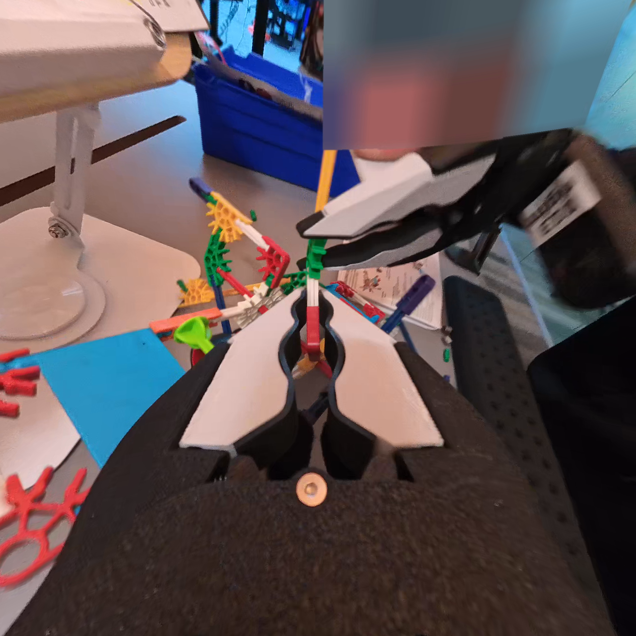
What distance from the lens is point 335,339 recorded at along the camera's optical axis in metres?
0.10

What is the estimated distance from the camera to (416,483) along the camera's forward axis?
0.183 ft

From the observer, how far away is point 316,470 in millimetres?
204

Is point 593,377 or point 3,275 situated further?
point 593,377

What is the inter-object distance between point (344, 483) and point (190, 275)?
271 millimetres

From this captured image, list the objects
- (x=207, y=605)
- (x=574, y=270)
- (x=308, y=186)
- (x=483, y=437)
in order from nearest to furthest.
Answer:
(x=207, y=605), (x=483, y=437), (x=574, y=270), (x=308, y=186)

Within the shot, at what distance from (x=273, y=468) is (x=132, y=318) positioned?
0.559 feet

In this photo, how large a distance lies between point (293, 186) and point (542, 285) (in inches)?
115.97

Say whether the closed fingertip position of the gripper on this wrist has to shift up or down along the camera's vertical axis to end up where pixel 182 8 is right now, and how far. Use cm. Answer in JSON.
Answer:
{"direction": "up", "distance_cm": 20.0}

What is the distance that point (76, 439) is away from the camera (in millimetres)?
169

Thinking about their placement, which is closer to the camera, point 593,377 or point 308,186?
point 593,377

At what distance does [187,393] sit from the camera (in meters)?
0.07

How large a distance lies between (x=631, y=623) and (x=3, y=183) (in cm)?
68.2

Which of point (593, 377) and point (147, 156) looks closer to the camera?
point (593, 377)

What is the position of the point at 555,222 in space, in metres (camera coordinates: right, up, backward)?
(0.143, 0.058, -0.161)

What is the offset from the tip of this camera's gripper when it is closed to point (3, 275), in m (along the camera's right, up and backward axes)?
(-0.249, 0.018, -0.060)

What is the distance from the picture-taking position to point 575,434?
0.29m

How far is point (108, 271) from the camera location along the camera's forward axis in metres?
0.24

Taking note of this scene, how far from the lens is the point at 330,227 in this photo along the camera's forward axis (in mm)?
128

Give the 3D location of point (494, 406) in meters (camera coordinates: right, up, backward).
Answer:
(0.188, -0.094, -0.284)

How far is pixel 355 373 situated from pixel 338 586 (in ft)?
0.16

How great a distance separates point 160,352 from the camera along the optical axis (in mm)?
124

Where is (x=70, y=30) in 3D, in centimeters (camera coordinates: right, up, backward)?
(-10.0, 11.6, -10.8)

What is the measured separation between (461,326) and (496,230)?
0.30 metres

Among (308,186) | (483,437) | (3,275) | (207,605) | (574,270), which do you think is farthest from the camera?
(308,186)

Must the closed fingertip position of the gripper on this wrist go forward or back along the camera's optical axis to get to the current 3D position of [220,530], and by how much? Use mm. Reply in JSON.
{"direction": "back", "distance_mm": 106}

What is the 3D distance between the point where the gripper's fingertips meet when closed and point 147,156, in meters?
0.38
